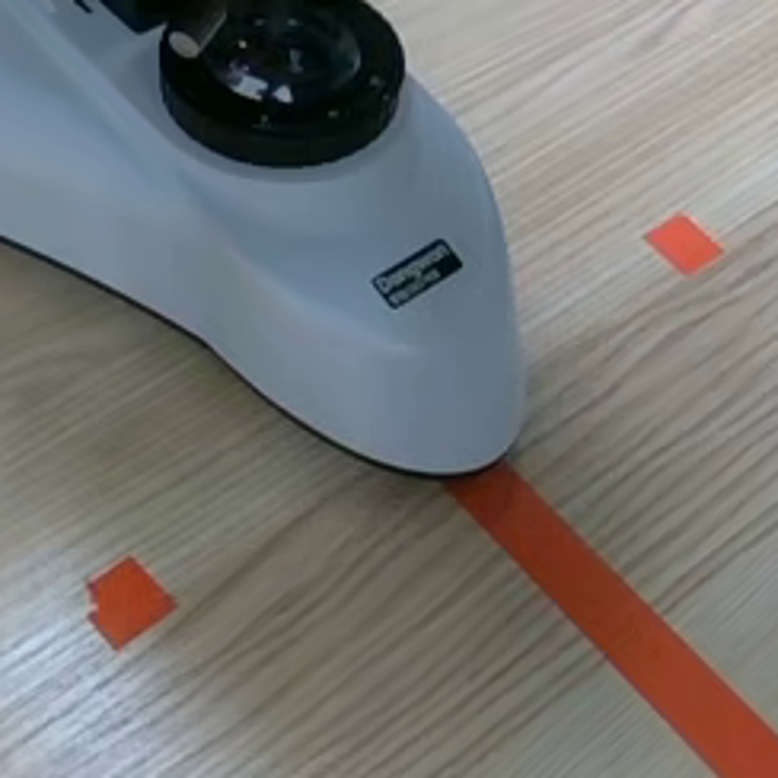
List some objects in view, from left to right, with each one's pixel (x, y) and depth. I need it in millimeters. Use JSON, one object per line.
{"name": "orange tape", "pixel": [129, 601], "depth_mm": 328}
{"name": "orange tape", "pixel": [680, 240], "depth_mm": 408}

